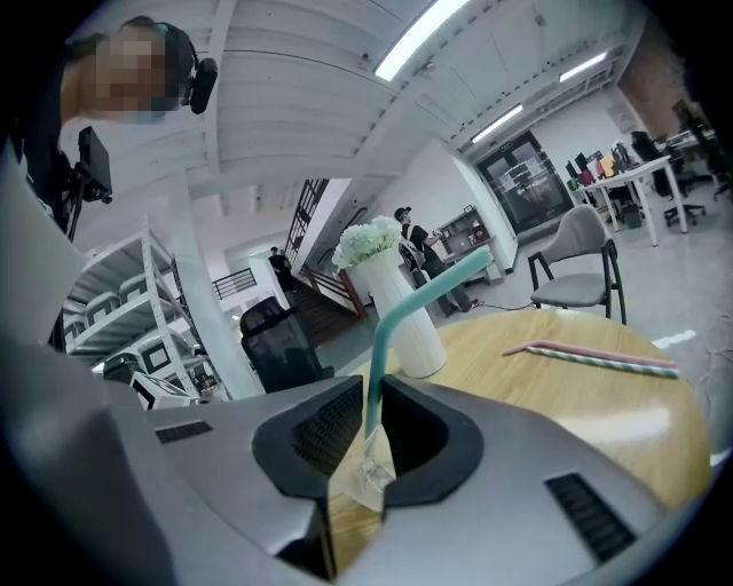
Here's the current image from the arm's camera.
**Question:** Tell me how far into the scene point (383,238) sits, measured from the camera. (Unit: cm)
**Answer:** Maybe 28.7 centimeters.

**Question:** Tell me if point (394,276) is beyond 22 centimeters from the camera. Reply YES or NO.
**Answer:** YES

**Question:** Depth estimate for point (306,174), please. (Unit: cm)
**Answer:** It's roughly 208.7 centimeters from the lens.

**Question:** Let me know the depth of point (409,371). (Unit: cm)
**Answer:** Approximately 30.5 centimeters.

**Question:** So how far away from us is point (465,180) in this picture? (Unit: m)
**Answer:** The camera is 2.511 meters from point (465,180).

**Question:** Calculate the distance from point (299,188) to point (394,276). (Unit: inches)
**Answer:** Roughly 186.4 inches.

